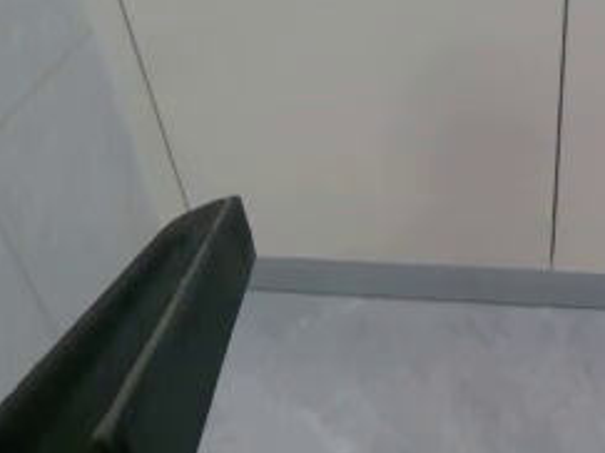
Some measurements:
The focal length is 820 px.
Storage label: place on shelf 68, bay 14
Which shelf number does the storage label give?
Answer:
Shelf 68
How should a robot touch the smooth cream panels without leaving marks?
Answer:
Press gently and avoid dragging anything hard or sharp across them.
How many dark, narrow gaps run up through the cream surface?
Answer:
Two gaps
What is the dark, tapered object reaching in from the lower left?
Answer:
It looks like a finger of the gripper.
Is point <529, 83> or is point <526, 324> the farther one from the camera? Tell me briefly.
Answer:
I think point <526, 324>.
